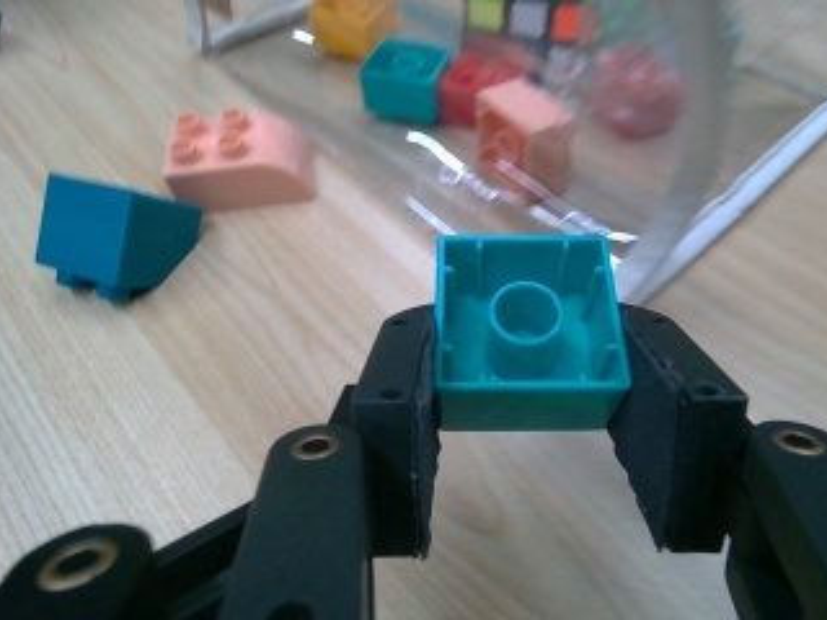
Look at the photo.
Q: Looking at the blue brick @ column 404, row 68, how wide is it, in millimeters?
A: 32 millimeters.
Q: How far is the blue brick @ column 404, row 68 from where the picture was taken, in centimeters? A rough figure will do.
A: 23 centimeters.
